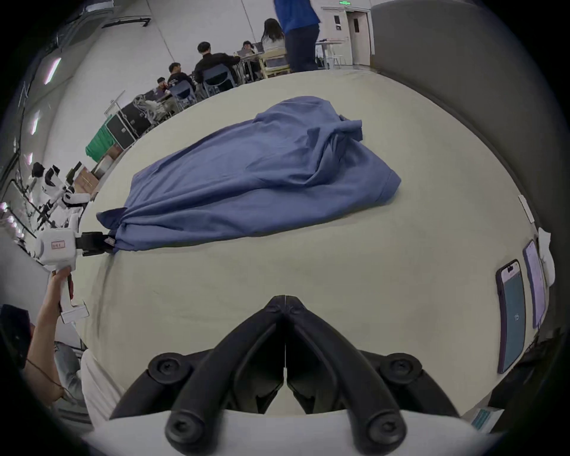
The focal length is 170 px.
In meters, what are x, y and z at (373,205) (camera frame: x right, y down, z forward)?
(0.115, -0.030, 0.200)

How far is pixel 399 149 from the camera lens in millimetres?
237

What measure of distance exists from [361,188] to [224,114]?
59.0 cm

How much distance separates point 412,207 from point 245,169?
263 mm

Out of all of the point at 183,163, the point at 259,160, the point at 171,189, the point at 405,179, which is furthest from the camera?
the point at 183,163

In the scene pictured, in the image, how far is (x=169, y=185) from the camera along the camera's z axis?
12.73 inches

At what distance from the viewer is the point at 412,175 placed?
0.20m

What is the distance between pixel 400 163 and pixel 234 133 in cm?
36.7

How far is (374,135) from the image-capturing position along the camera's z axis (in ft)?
0.88

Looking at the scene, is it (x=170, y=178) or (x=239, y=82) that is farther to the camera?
(x=239, y=82)

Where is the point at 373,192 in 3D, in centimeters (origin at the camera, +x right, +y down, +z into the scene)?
(11.8, -4.7, 20.0)

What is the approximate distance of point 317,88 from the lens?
487 mm

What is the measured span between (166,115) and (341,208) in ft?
14.73

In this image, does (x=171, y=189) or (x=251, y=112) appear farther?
(x=251, y=112)

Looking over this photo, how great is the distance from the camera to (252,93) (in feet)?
2.02

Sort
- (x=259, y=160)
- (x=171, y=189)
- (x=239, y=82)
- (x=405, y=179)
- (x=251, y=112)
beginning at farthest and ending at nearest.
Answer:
(x=239, y=82) → (x=251, y=112) → (x=171, y=189) → (x=259, y=160) → (x=405, y=179)

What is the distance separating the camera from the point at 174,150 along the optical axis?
1.504 feet

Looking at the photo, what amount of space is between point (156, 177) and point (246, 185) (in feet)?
1.11

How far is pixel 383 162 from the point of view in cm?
22.2

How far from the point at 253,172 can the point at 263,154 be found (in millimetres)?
53

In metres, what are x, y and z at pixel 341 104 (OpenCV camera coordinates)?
(0.158, -0.344, 0.370)

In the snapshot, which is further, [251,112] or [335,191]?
[251,112]

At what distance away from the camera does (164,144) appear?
551 mm
